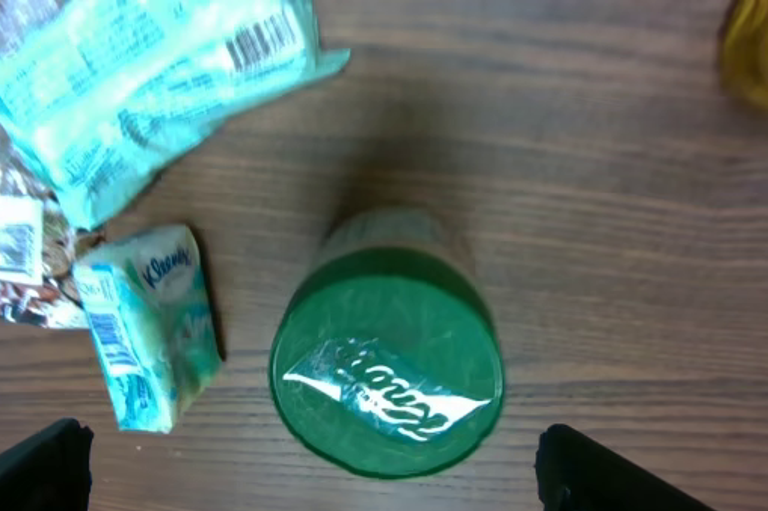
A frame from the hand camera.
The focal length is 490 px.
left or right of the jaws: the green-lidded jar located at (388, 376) right
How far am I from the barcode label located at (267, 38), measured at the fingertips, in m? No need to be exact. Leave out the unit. 0.14
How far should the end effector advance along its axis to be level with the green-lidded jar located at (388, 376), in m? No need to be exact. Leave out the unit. 0.03
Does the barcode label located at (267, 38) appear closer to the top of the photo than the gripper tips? yes
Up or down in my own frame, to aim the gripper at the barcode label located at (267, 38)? up
